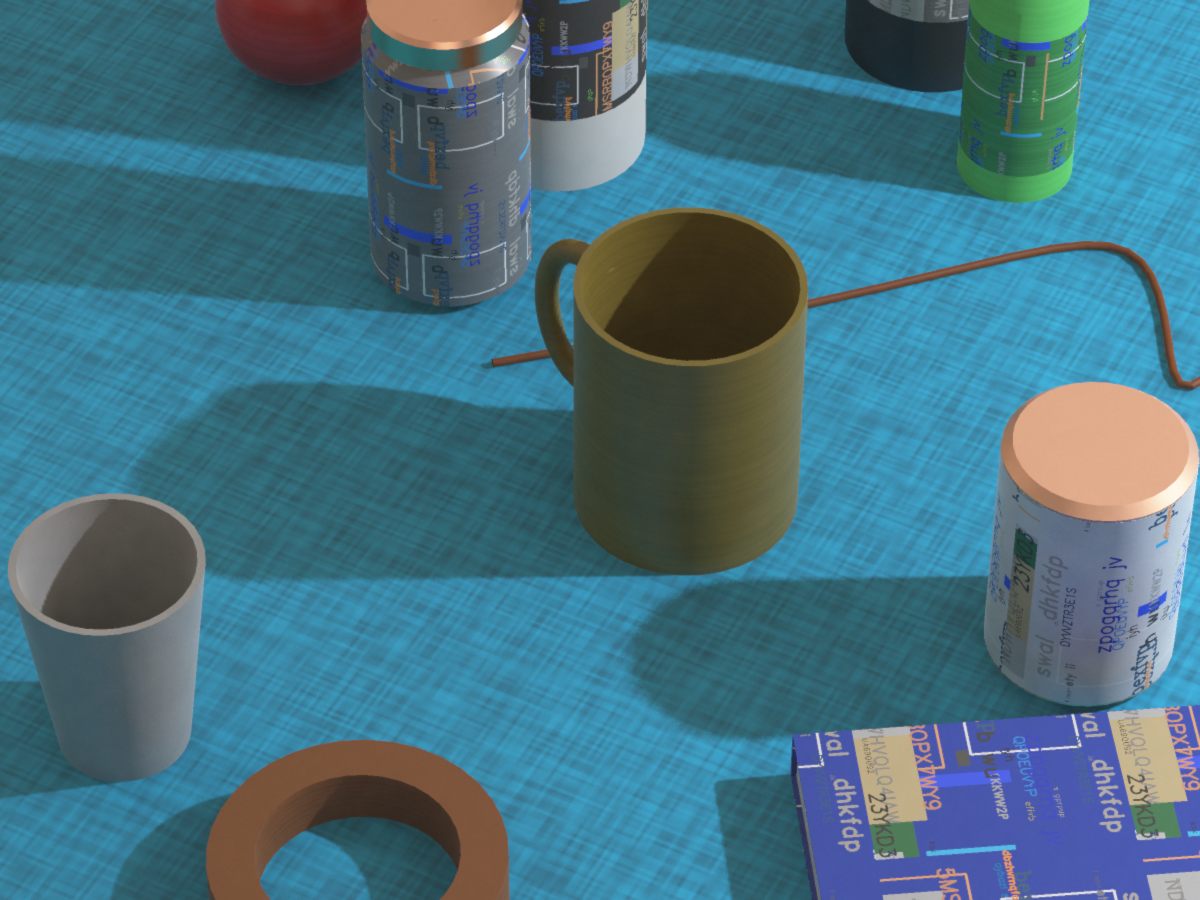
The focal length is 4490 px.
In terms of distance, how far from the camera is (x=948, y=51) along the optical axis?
77.86 inches

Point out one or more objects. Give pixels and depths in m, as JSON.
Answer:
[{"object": "mug", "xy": [680, 425], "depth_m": 1.724}, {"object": "can", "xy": [1089, 542], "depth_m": 1.665}]

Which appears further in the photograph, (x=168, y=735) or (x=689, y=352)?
(x=689, y=352)

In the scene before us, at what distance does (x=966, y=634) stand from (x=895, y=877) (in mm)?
149

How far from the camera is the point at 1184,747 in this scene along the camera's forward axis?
1687 mm

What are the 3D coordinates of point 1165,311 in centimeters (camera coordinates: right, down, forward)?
(23.8, -5.8, 188.7)

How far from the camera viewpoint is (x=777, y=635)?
175.9 cm

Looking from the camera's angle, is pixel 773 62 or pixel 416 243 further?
pixel 773 62

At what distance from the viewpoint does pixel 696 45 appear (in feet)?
6.615

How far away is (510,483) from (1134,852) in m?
0.317

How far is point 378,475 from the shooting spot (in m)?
1.822

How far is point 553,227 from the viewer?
192.9 centimetres

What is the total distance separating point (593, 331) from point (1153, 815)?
0.920 feet

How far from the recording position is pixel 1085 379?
186.3 cm

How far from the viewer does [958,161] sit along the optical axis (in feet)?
6.409

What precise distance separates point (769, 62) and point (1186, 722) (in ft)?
1.448

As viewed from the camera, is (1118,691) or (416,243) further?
(416,243)

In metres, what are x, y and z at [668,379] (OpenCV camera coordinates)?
(0.026, -0.027, 1.708)
